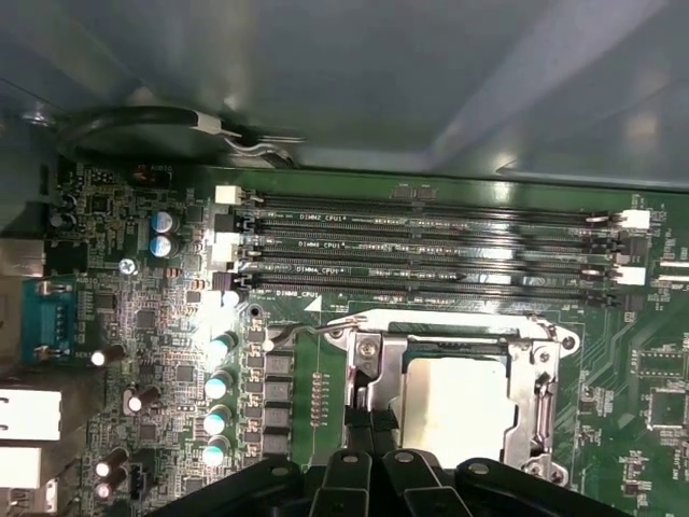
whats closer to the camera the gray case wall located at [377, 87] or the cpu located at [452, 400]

the gray case wall

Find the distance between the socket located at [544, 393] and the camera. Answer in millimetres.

169 millimetres

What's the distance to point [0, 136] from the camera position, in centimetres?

10.8 centimetres

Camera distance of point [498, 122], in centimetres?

10.7 centimetres

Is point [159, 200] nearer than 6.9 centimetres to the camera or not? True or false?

false

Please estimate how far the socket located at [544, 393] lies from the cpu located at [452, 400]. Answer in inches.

1.5 inches

